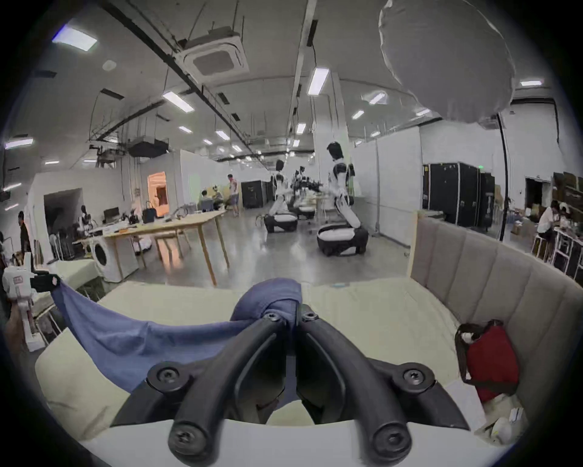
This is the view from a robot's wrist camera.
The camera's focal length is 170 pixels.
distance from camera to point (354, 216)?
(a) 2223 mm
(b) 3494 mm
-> a
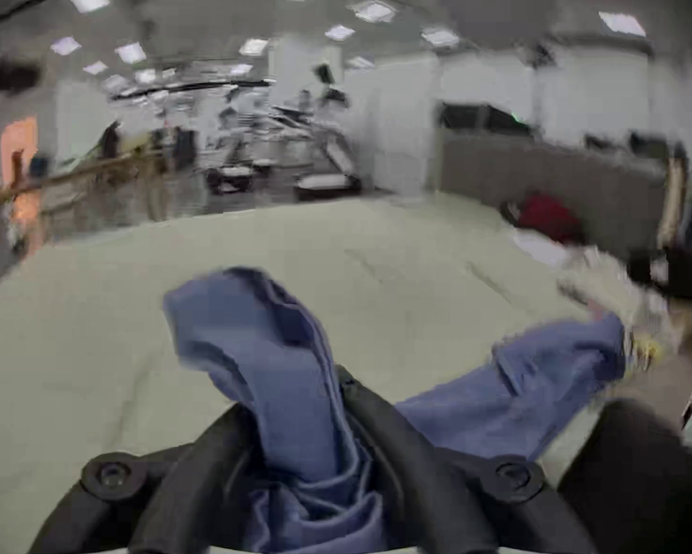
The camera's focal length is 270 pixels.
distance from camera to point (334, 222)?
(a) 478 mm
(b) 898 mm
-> b
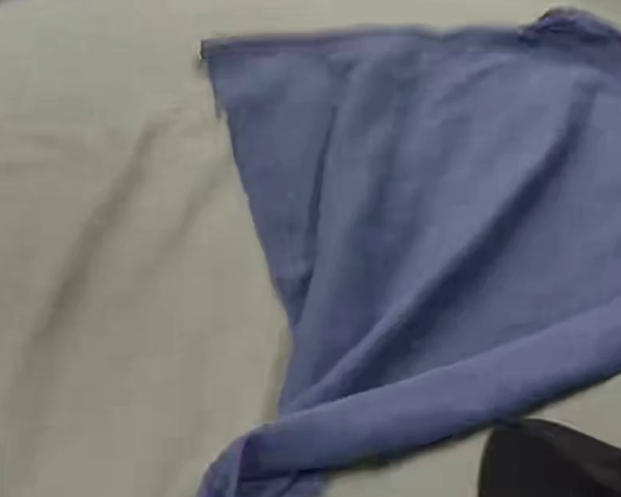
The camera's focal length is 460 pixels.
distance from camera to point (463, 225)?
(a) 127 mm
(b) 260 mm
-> b
